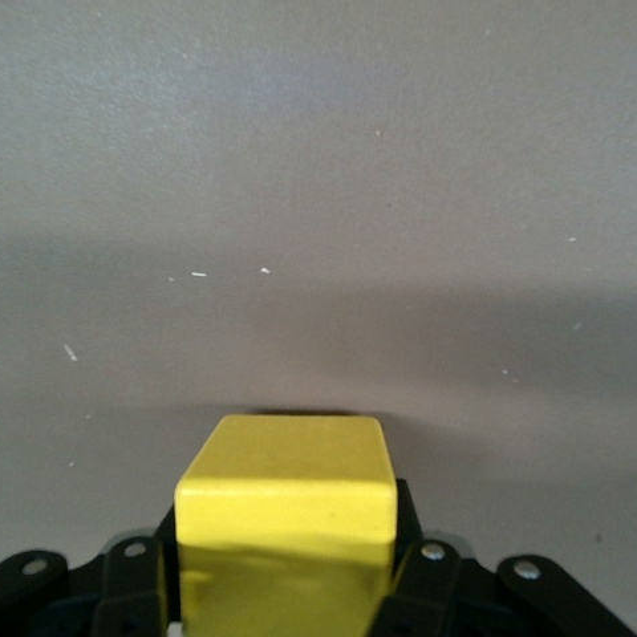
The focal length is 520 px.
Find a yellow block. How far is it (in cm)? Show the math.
Location: (285, 498)
Opposite edges: (177, 526), (394, 526)
Apparent size = 394 - 177 = 217 px
True size ≈ 5.0 cm
Distance = focal length * true size / apparent size = 520 * 5.0 / 217 = 12.0 cm
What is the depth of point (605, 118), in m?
0.147
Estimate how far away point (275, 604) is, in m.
0.119
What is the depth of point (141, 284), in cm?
16.9
